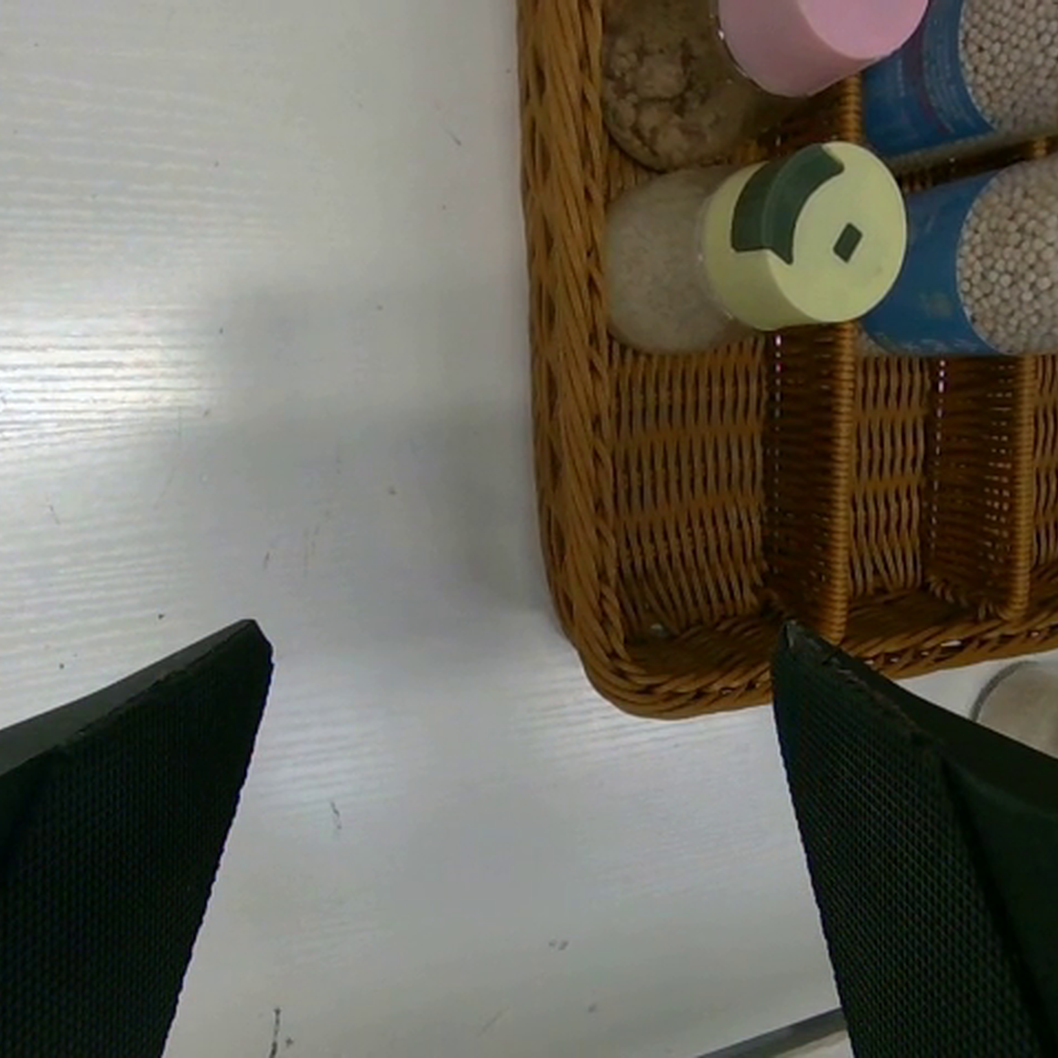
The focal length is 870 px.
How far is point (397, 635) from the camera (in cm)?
32.9
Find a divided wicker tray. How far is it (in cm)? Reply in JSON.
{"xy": [942, 512], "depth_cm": 38.1}
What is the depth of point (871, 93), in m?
0.293
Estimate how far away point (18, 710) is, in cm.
29.0
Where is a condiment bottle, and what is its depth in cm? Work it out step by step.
Pixel: (721, 254)
Edge pixels: (738, 169), (769, 330)
Size in pixels = √((769 - 738)² + (330 - 169)²) = 164 px
Real size ≈ 4.5 cm
Depth = focal length × real size / size in pixels = 870 × 4.5 / 164 = 23.9 cm
